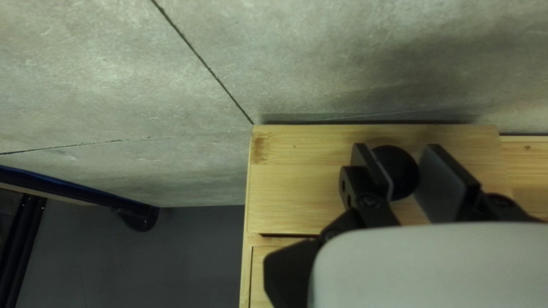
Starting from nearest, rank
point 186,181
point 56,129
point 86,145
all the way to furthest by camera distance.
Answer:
point 56,129
point 86,145
point 186,181

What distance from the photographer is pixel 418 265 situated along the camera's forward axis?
2.78 inches

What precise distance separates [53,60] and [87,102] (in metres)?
0.05

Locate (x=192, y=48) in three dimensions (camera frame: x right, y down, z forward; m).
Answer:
(-0.040, -0.052, 0.148)

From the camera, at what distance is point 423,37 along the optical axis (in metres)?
0.14

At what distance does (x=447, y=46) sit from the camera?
0.14 metres

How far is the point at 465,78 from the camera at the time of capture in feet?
0.55

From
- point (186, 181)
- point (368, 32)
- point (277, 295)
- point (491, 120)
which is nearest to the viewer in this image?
point (277, 295)

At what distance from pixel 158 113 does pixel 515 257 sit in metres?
0.21

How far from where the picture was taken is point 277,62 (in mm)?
157

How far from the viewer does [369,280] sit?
6.9 centimetres

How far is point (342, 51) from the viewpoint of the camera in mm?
148

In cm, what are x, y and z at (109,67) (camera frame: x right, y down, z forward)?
(-8.9, -4.7, 16.5)

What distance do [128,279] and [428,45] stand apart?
645mm

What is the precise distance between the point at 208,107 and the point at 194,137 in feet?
0.19

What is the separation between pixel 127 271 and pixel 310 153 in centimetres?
55.4

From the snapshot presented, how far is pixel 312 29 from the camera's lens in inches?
5.30

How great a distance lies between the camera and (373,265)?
7.2 centimetres

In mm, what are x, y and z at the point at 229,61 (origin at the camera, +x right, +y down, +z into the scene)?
(-23, -48, 158)

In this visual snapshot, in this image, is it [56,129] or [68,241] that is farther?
[68,241]

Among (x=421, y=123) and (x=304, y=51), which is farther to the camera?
(x=421, y=123)
